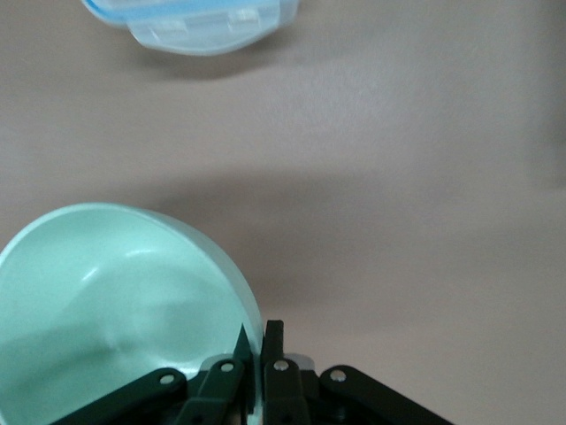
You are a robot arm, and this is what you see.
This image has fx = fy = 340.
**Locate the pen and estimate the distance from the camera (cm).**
I can't spot any pen.

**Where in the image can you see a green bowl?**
(106, 300)

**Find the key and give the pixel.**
I can't see the key here.

